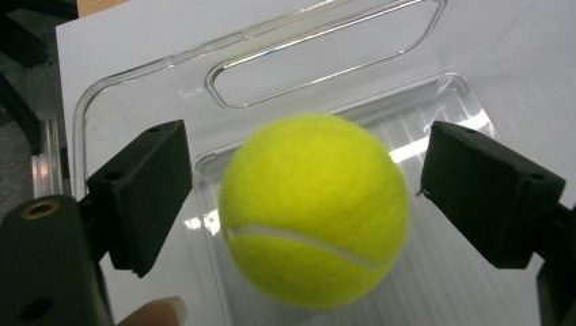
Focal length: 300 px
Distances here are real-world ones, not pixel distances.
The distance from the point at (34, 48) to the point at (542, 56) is 136.9 cm.
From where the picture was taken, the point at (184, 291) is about 13.5 cm away.
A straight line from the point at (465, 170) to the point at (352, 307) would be 7.5 cm long.
